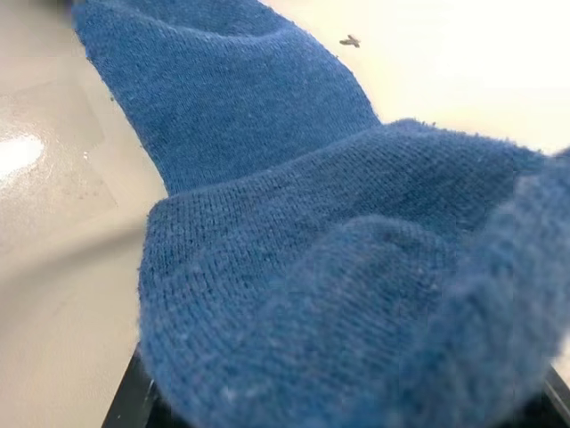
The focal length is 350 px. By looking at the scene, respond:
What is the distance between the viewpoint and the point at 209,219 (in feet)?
0.251

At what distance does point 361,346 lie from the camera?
61 mm

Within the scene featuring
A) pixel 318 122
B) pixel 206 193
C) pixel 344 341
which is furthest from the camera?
pixel 318 122

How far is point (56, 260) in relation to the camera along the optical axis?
0.099 meters

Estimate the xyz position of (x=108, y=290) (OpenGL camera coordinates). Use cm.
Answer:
(-4.8, -2.1, -9.7)

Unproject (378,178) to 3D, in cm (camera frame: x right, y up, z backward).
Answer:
(2.2, 0.8, -7.8)

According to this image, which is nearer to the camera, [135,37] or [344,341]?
[344,341]

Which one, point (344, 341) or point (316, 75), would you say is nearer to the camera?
point (344, 341)

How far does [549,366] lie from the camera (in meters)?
0.063

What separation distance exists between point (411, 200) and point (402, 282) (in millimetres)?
19

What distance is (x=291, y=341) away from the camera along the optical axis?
0.197 ft

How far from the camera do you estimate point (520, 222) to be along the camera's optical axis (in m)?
0.070

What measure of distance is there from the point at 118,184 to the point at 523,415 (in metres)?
0.115

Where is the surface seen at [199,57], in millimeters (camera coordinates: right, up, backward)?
(-24, 48, -106)

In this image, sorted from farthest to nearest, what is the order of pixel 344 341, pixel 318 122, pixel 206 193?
1. pixel 318 122
2. pixel 206 193
3. pixel 344 341

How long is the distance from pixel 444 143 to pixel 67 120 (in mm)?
117

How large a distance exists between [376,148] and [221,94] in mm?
51

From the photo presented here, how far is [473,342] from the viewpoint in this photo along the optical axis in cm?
6.1

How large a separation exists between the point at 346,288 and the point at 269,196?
2.9 cm

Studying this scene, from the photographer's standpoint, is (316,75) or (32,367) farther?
(316,75)

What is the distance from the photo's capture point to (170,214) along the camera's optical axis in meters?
0.081

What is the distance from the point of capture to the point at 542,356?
62mm
